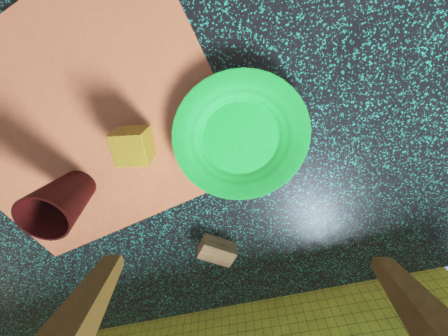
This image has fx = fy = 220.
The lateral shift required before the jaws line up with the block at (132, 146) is 0.136 metres left.
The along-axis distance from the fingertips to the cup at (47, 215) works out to 0.194 metres.
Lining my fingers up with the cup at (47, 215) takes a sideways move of 0.280 metres left.
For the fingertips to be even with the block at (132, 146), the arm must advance 0.213 metres.
